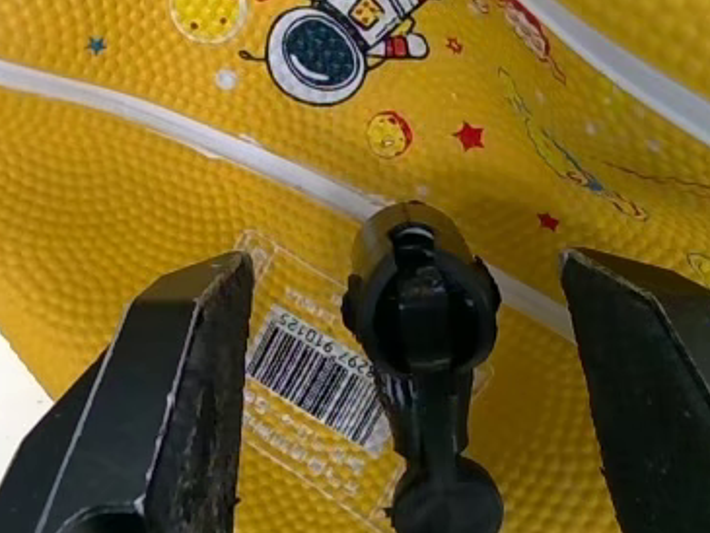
Of the pair the spot at (x=119, y=47) and the spot at (x=450, y=267), the one farther out is the spot at (x=119, y=47).
Of the pair the spot at (x=319, y=399) and the spot at (x=644, y=205), the one farther out is the spot at (x=319, y=399).
The spot at (x=331, y=419) lies at roughly 13.2 cm from the camera.
